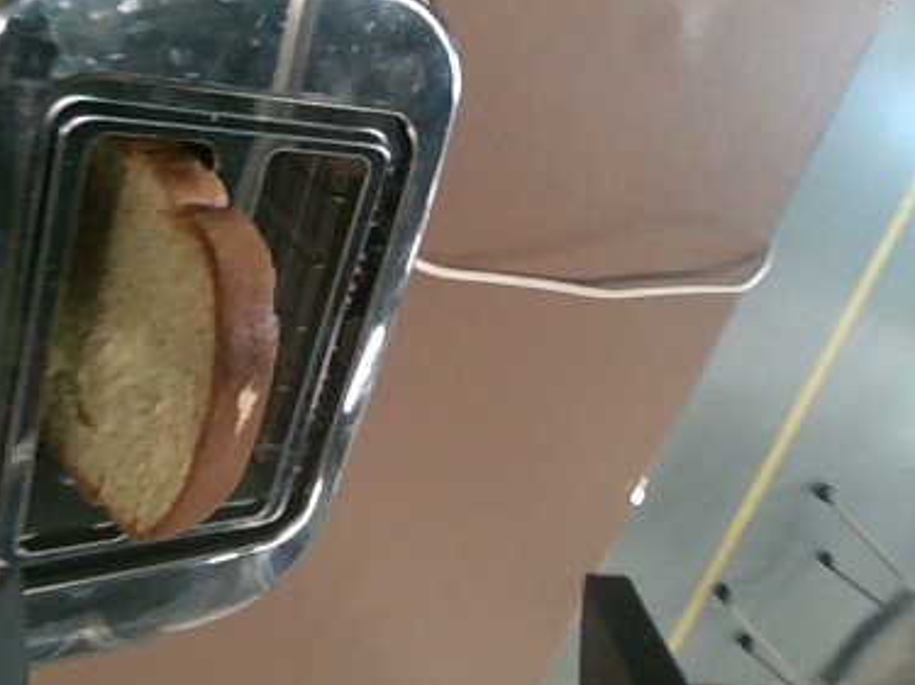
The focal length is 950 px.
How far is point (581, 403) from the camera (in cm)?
75.8
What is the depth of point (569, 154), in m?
0.616
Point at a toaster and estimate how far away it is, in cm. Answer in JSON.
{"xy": [59, 3], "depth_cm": 22.3}
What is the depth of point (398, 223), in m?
0.311
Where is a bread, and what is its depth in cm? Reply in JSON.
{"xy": [167, 327], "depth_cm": 25.0}
